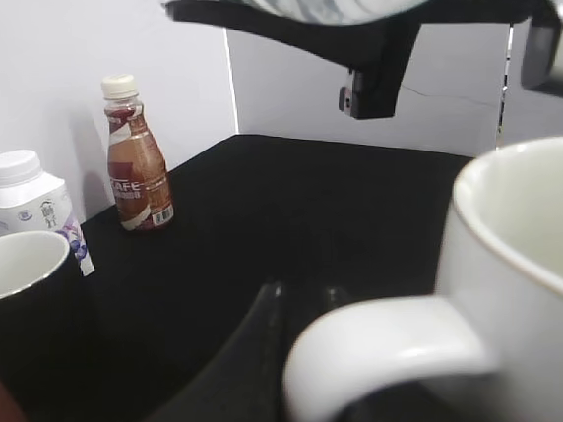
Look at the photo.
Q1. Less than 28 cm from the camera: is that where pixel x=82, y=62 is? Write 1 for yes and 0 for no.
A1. 0

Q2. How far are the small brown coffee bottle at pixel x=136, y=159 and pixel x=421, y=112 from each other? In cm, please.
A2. Around 39.7 cm.

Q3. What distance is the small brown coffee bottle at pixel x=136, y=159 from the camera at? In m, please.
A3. Around 0.497 m.

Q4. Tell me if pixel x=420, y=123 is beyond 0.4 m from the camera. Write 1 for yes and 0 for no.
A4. 1

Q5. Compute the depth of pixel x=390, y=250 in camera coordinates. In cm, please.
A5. Around 45.6 cm.

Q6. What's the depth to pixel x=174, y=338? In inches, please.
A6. Around 14.5 in.

